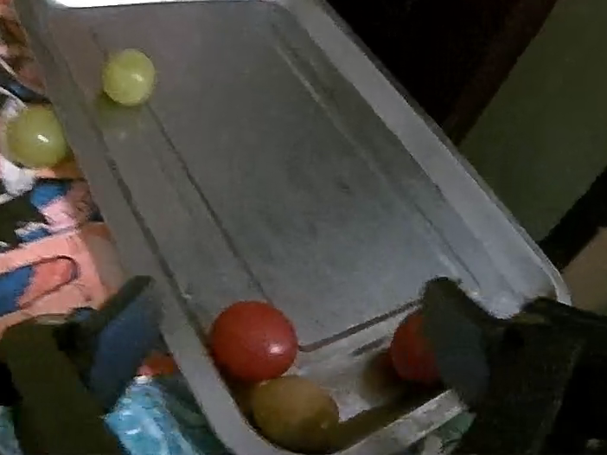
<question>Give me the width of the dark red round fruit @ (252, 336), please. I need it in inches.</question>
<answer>Close to 1.2 in.</answer>
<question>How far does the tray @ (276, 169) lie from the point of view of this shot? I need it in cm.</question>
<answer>That's 31.4 cm.</answer>
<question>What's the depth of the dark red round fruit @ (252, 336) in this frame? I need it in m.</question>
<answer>The dark red round fruit @ (252, 336) sits about 0.207 m away.</answer>
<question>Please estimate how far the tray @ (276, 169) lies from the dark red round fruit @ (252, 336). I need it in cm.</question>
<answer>I'd say 11.9 cm.</answer>
